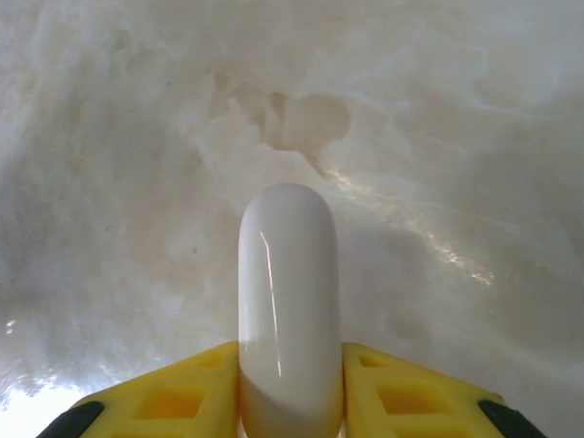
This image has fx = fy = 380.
[request] depth of the white charging case at [289, 292]
[reply] 7.8 centimeters
[request] Distance between point [93, 205] and point [500, 241] please
[reply] 20.2 centimeters
[request] So is point [93, 205] further from the camera than 40 centimeters, would you say? Return a boolean.
[reply] false
[request] distance from the white charging case at [289, 292] to point [533, 44]?
[reply] 9.7 centimeters
